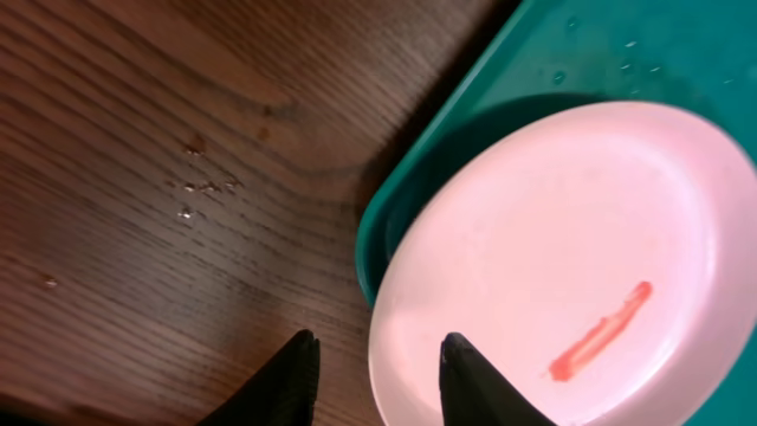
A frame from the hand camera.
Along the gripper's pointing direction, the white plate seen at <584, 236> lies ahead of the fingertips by 7.6 centimeters.
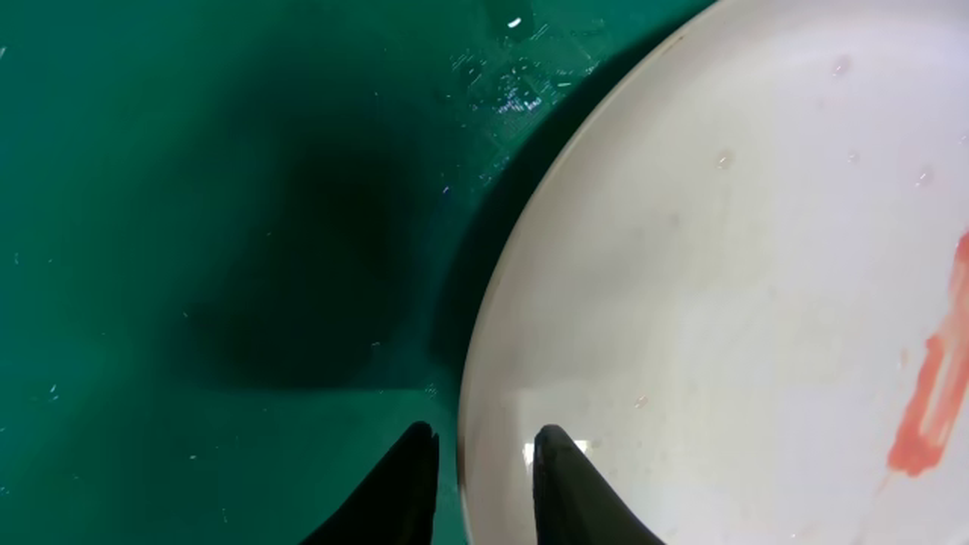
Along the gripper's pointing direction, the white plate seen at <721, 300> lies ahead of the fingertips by 2.5 centimeters.
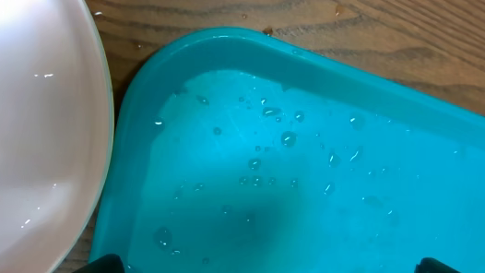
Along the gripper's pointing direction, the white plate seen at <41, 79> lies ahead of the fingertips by 4.8 centimeters.
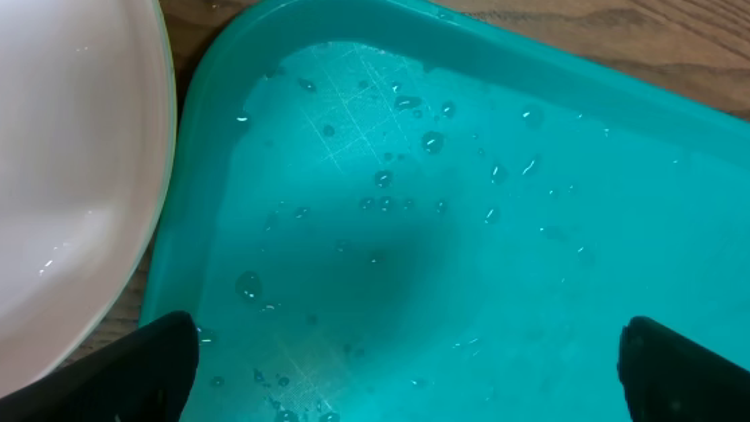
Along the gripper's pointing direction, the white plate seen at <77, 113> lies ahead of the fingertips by 4.4 centimeters.
